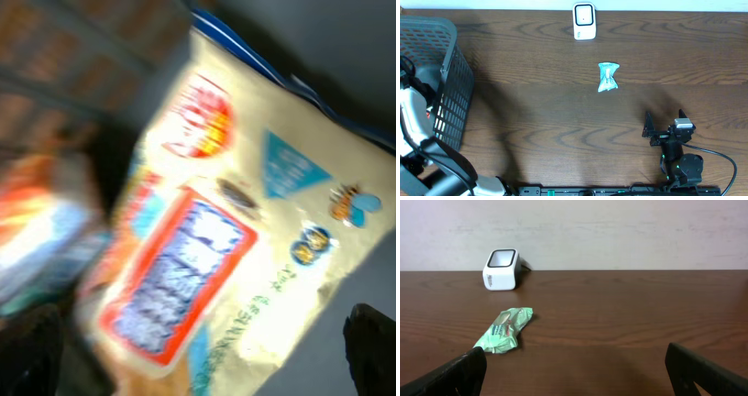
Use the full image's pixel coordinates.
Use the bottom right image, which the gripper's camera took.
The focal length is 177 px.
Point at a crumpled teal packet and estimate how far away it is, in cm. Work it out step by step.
Position in the image: (504, 331)
Edges: (490, 352), (526, 307)
Size in the image = sqrt((526 - 490)**2 + (352 - 307)**2) = 58 px
True size ~ 10.8 cm
Depth = focal length * true size / size in the image = 177 * 10.8 / 58 = 33.0 cm
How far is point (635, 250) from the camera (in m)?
0.58
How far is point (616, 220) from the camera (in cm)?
54.0
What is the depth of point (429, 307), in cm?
44.6
